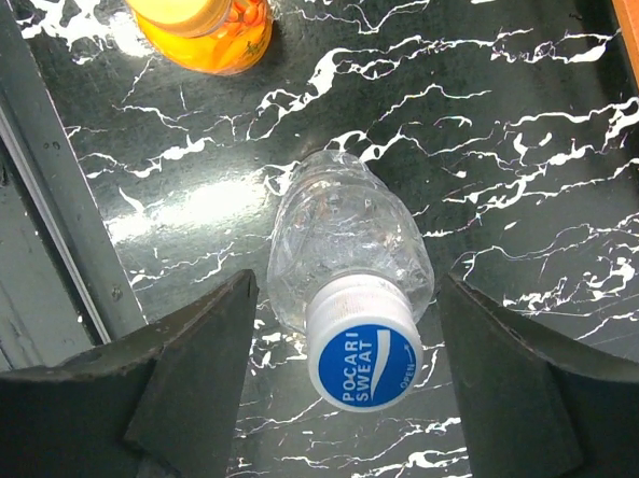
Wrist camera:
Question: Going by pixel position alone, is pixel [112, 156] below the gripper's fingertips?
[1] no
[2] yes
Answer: 1

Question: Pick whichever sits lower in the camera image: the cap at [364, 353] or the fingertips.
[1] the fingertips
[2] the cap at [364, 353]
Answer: 2

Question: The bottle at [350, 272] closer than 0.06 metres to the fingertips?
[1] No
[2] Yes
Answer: 2

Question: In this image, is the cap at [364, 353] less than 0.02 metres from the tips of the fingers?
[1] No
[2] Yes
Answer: 1

